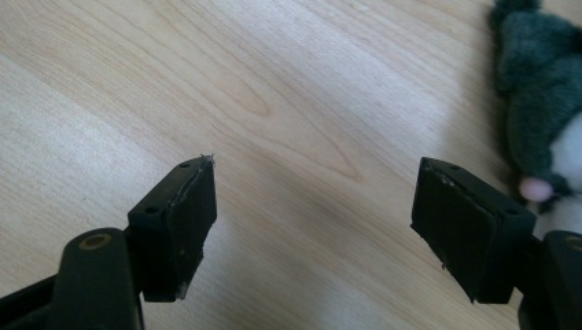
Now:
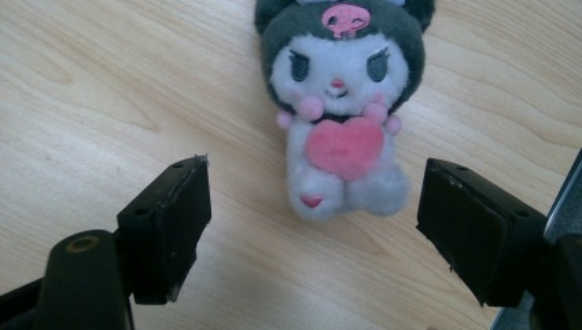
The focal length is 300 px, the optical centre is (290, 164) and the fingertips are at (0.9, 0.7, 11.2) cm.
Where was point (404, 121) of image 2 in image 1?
out of view
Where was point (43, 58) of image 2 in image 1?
[243, 85]
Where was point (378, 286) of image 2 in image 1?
out of view
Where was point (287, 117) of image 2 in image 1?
[548, 190]
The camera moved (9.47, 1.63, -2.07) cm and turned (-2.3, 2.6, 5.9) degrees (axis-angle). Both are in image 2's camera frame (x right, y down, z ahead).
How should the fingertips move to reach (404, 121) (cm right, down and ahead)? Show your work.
In image 1: out of view, so can't triangulate
Depth ≈ 17.2 cm
Right of the camera = (x - centre x) · depth / focal length = (404 - 290) · 17.2 / 300 = 6.5 cm
Down from the camera = (y - centre y) · depth / focal length = (121 - 164) · 17.2 / 300 = -2.5 cm
Offset = (right, down, depth) - fingertips = (6.5, -2.5, 17.2) - (0.9, 0.7, 11.2) = (5.6, -3.2, 6.0) cm
Would the fingertips close on that exact spot? no
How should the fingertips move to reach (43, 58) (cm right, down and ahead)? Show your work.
In image 1: (243, 85)
Lens distortion: small
With the camera's turn undone = (243, 85) rotated by (2.3, -2.6, -5.9) degrees = (220, 77)
Disparity in x = 220 - 43 = 177 px
Pixels from centre = 220 - 290 = -70 px
Depth = (focal length · move right - pixels from centre · move ahead) / disparity = (300 · 9.47 - (-70) · (-2.07)) / 177 = (2841 - 144.9) / 177 = 2696.1 / 177 = 15.2 cm
Right of the camera ≈ -12.7 cm
Down from the camera ≈ -5.5 cm
Offset = (right, down, depth) - fingertips = (-12.7, -5.5, 15.2) - (0.9, 0.7, 11.2) = (-13.6, -6.2, 4.0) cm
Would the fingertips close on that exact spot? no
